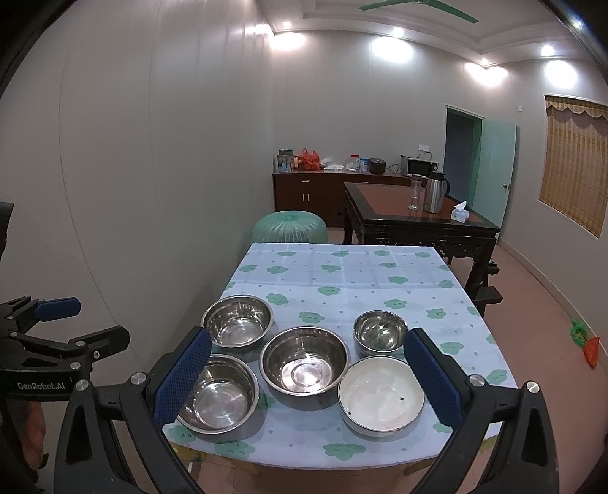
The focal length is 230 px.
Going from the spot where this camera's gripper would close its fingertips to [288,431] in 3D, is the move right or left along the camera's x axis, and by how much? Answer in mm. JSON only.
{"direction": "left", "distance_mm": 33}

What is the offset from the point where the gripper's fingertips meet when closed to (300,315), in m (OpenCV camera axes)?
(-0.018, 0.104, 0.475)

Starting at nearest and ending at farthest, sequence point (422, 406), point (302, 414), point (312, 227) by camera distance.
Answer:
point (422, 406) < point (302, 414) < point (312, 227)

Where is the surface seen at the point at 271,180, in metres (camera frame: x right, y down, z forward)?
(-0.420, -0.973, 2.654)

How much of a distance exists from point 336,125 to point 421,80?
1.557 m

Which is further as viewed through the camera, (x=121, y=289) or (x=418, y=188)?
(x=418, y=188)

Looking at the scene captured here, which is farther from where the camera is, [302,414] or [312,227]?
[312,227]

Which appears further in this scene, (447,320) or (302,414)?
(447,320)

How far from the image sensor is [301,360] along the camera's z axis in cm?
47.9

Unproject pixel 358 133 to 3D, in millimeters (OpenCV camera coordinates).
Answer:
(708, -1752, 2796)

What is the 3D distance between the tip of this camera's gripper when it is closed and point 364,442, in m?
0.338

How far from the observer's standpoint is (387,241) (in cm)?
118.8

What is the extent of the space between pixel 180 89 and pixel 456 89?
12.365 ft

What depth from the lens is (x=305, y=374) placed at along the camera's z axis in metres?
0.448

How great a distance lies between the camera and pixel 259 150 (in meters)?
2.017

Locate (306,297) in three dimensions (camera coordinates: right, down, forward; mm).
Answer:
(-1, 103, 670)

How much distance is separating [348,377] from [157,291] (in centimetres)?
68.1

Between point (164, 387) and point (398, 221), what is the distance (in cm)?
122.2

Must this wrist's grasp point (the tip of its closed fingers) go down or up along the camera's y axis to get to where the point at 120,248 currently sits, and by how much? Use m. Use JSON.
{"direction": "up", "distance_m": 0.076}

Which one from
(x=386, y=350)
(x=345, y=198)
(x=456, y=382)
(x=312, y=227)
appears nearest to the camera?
(x=456, y=382)

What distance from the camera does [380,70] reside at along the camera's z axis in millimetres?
2299

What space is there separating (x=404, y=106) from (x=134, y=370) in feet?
12.331

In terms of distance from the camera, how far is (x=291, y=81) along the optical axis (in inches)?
96.19

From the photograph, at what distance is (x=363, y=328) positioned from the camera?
50.7 centimetres

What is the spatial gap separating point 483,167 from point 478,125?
753 mm

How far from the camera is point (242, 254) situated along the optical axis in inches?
66.04

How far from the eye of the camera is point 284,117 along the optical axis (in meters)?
2.698
